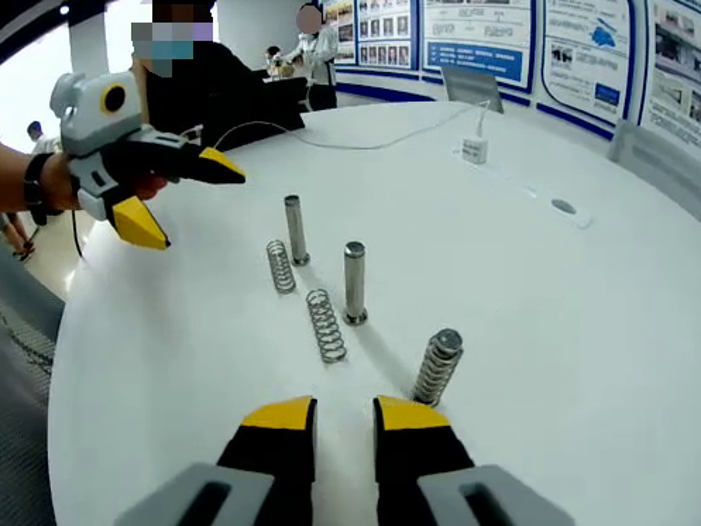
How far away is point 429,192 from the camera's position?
0.346 meters

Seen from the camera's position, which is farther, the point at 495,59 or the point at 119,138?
the point at 495,59

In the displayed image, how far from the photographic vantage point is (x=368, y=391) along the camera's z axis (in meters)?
0.157

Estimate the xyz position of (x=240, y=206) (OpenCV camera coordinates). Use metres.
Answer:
(-0.129, -0.066, 0.330)

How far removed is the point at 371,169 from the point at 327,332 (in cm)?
28.1

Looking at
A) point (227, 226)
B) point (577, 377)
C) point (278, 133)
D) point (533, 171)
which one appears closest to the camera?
point (577, 377)

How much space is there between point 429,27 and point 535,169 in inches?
102.87

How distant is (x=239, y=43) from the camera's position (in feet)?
10.485

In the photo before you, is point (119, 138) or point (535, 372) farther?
point (119, 138)

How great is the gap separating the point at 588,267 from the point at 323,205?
29.6 cm

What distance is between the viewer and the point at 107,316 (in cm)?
19.3

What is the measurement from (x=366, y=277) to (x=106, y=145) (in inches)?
10.06

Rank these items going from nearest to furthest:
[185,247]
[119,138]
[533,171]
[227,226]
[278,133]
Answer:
[119,138] → [185,247] → [227,226] → [533,171] → [278,133]

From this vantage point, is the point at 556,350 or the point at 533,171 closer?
the point at 556,350

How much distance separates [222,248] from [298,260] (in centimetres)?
8.3

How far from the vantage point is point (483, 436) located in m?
0.129

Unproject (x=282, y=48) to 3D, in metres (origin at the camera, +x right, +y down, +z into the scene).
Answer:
(-0.998, -3.198, 3.524)

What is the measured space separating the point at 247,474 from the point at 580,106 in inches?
88.92

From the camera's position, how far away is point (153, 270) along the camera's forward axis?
0.241 metres

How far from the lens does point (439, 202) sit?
1.070ft

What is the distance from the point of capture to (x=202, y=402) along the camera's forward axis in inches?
5.75

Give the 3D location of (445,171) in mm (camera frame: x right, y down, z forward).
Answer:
(136, -131, 400)

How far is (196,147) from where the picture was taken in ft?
0.738
